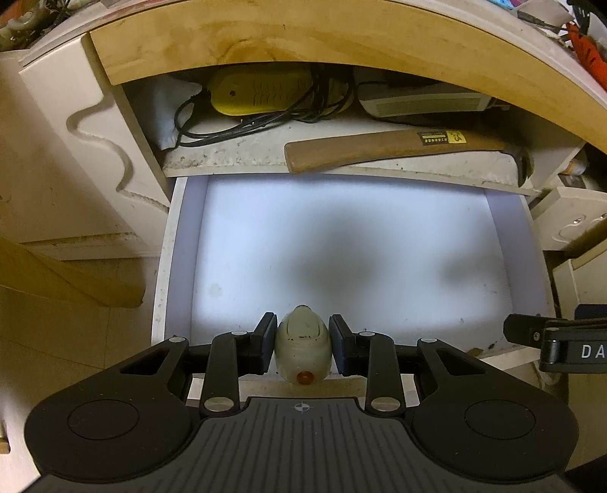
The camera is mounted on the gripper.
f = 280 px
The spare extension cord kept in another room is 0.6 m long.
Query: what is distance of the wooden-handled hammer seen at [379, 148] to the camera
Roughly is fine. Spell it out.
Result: twenty-four centimetres
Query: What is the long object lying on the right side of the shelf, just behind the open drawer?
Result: It is a hammer with a wooden handle.
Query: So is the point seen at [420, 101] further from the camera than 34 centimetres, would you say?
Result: no
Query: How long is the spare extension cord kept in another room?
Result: 0.6 m
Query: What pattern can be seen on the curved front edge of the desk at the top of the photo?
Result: Wood grain
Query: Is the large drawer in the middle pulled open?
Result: Yes, it is open.
